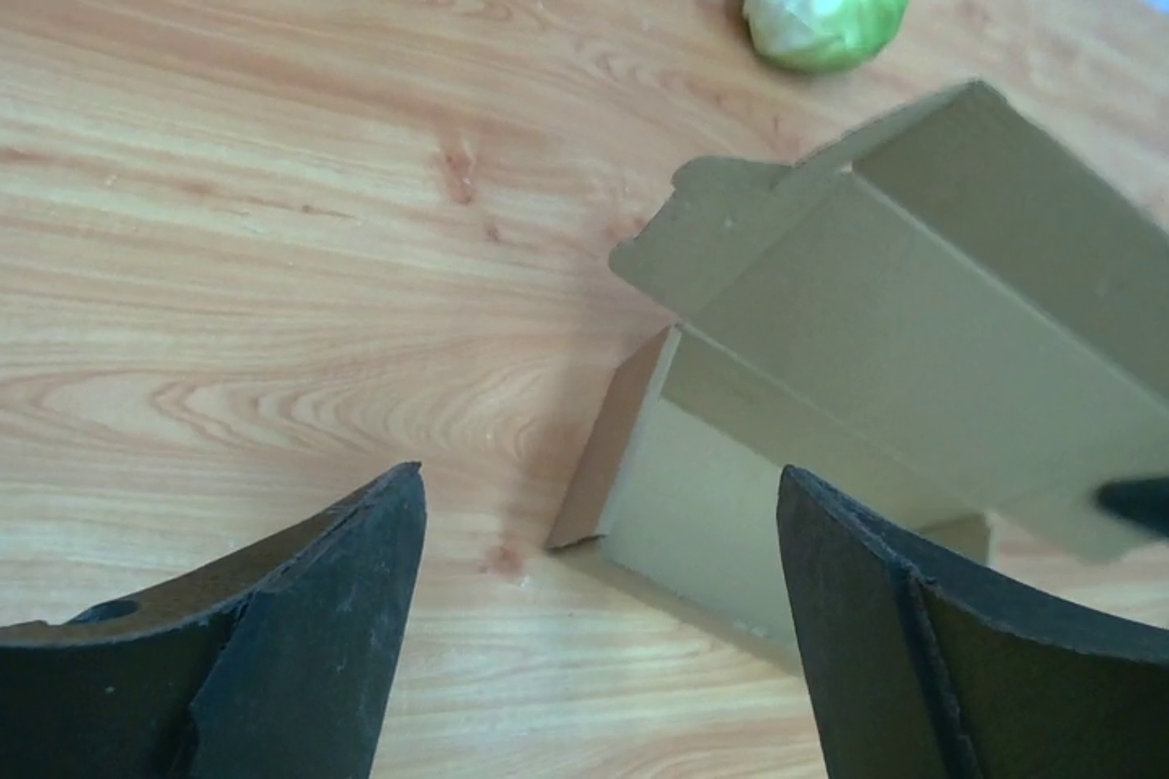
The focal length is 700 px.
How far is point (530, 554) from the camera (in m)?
0.278
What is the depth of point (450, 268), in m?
0.298
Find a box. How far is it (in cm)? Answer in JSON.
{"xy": [955, 340], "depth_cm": 24.1}
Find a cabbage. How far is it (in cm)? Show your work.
Location: (815, 36)
Edges: (752, 36), (893, 36)
Size in pixels = 893 − 752 = 141 px
Real size ≈ 8.0 cm
Depth = focal length × real size ÷ size in pixels = 700 × 8.0 ÷ 141 = 39.7 cm
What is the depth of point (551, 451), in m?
0.295
